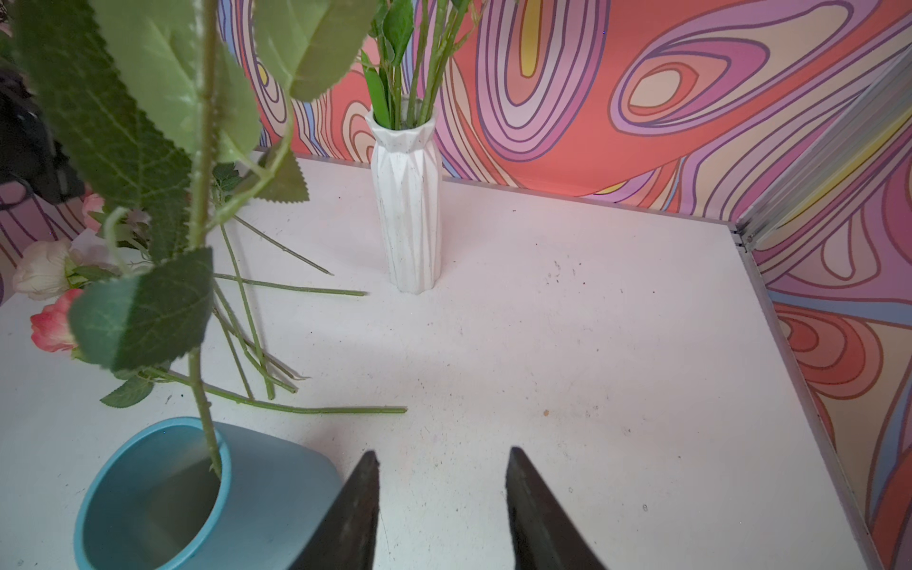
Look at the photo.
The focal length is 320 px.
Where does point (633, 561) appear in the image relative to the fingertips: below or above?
below

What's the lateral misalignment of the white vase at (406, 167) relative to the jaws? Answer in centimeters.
3.8 cm to the left

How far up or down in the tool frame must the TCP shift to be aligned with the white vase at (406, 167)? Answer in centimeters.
4.1 cm up

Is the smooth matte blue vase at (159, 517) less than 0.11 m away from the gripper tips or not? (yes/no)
no

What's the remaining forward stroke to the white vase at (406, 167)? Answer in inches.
~11.3 in

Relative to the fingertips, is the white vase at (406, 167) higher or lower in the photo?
higher

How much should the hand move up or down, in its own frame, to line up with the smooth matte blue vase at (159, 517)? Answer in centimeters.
12.5 cm down

